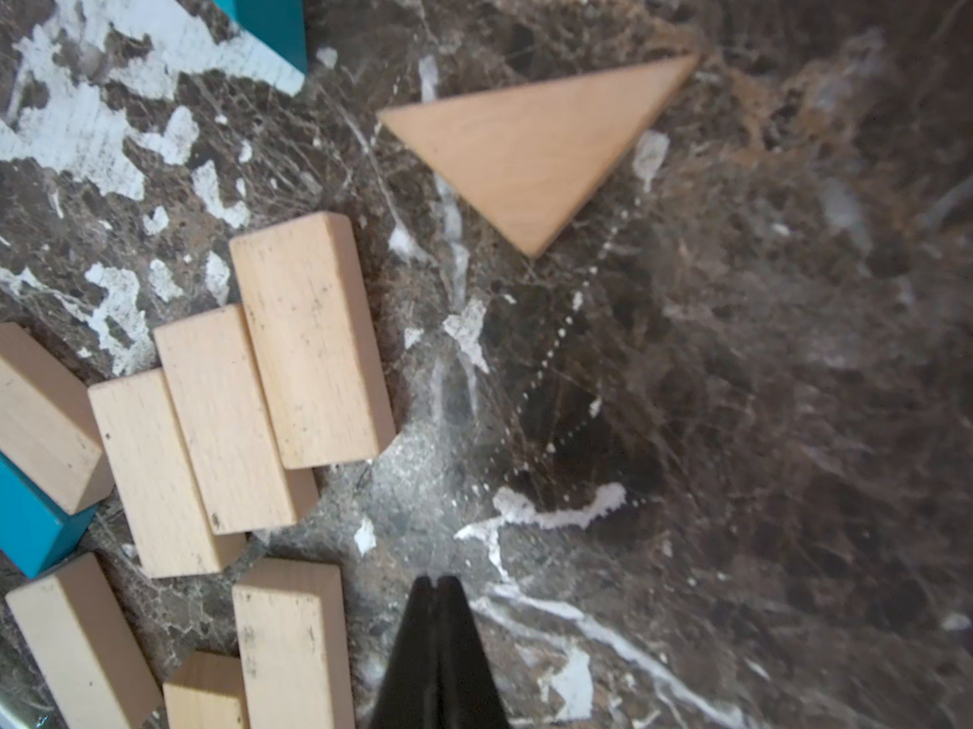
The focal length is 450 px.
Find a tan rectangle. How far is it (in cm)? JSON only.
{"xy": [297, 266], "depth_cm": 11.3}
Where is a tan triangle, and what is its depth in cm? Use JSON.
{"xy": [529, 146], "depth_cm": 8.2}
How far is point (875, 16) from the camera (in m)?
0.090
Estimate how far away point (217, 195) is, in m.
0.131
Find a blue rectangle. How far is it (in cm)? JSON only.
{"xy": [16, 514], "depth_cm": 15.2}
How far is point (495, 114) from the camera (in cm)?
8.2
